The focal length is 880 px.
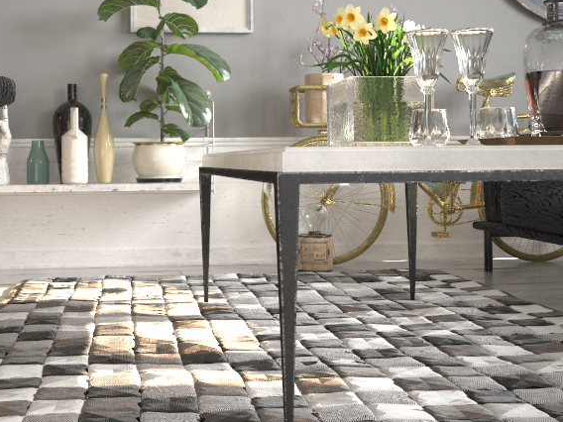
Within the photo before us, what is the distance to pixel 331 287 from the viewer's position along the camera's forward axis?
3.25 m

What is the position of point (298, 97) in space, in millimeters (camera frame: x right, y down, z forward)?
(77, -511, 3939)

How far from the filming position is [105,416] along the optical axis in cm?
159

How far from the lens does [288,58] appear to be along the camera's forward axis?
4.17 m

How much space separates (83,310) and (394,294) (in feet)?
3.50

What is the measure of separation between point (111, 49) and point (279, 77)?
0.81 metres

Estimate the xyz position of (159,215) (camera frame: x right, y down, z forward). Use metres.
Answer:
(-0.58, 0.02, 4.10)

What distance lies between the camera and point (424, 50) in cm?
169

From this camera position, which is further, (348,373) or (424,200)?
(424,200)

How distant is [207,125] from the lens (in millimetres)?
4113

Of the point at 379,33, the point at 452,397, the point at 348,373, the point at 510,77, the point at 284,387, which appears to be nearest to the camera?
the point at 284,387

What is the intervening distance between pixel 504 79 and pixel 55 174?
2.11 m

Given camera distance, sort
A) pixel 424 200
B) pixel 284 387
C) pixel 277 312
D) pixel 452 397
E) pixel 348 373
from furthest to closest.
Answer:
1. pixel 424 200
2. pixel 277 312
3. pixel 348 373
4. pixel 452 397
5. pixel 284 387

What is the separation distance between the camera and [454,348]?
2.23 meters

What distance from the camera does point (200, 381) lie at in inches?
72.5

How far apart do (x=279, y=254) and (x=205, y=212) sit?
1415 mm

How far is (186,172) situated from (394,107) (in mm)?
2148

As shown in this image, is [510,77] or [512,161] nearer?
[512,161]

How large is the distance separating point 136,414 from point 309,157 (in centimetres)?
58

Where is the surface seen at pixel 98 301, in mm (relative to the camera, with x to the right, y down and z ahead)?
(-617, 306, 2948)

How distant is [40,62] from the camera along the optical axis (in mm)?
3965

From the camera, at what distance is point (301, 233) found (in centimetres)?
376

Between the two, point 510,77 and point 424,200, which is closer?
point 510,77
